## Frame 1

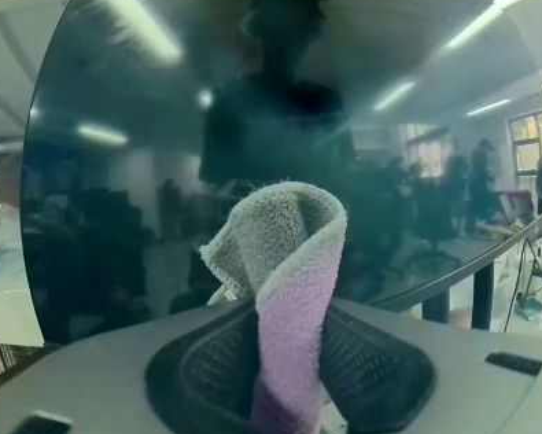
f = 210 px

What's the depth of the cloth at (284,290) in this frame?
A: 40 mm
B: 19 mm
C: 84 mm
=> C
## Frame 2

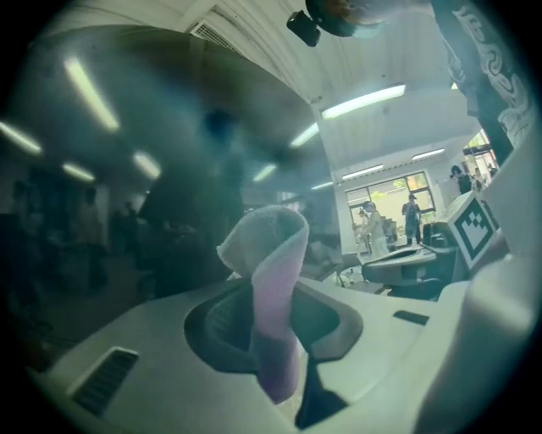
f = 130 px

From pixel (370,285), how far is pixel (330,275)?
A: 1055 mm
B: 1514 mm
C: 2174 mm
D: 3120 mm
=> B
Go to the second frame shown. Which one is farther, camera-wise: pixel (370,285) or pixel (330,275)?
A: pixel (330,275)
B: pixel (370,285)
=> B
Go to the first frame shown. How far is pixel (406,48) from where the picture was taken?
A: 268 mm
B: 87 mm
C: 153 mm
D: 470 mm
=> C
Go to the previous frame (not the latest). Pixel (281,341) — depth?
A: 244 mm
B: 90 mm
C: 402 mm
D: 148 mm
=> B
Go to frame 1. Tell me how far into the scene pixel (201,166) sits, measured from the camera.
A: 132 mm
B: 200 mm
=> A
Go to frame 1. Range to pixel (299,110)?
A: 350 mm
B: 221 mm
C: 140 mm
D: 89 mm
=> C
